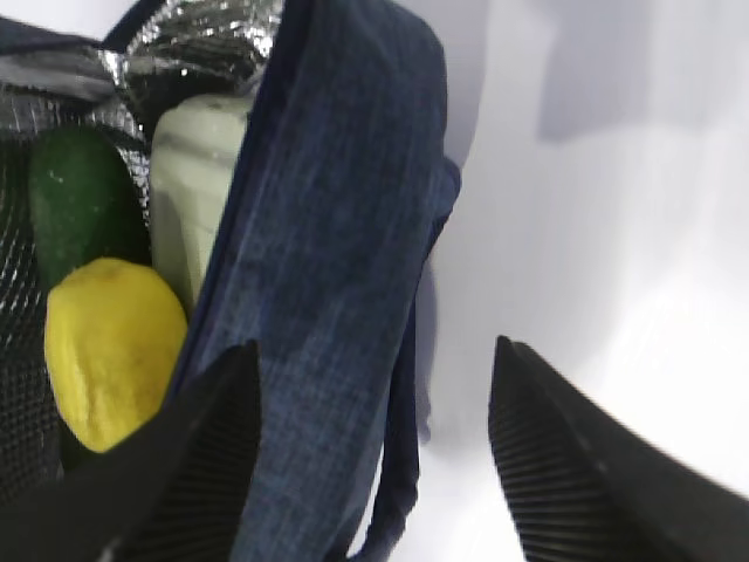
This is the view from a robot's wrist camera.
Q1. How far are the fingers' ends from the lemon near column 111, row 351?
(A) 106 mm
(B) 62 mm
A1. A

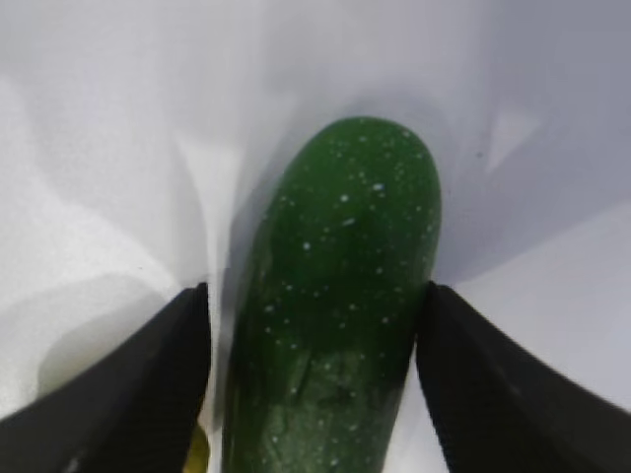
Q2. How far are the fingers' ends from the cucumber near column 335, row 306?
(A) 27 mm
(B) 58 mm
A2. A

